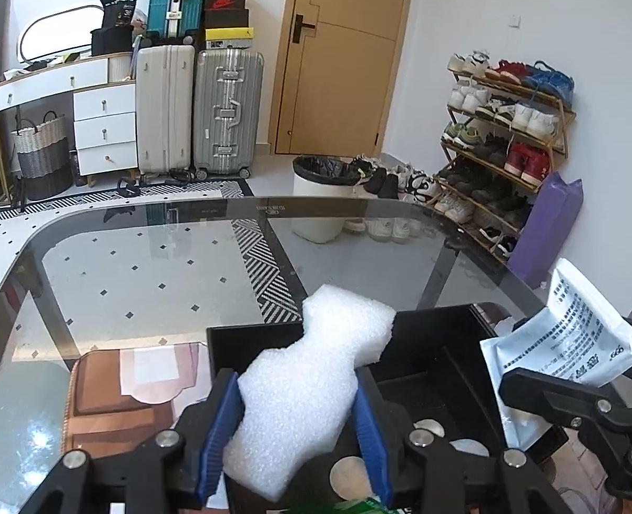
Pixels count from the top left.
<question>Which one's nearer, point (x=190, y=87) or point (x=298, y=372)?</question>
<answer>Point (x=298, y=372)</answer>
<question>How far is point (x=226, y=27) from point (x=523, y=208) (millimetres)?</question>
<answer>Approx. 1762mm</answer>
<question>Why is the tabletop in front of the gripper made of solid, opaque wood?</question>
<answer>The tabletop isn't opaque wood; it is see-through glass, and the floor is visible through it.</answer>
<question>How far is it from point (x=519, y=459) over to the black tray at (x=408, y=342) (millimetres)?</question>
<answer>Approx. 140mm</answer>
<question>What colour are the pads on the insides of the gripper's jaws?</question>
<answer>The pads on the insides of the jaws are blue.</answer>
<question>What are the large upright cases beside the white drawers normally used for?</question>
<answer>They are suitcases, normally used for carrying clothes and belongings when travelling.</answer>
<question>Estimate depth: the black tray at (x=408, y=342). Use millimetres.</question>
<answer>Approx. 199mm</answer>
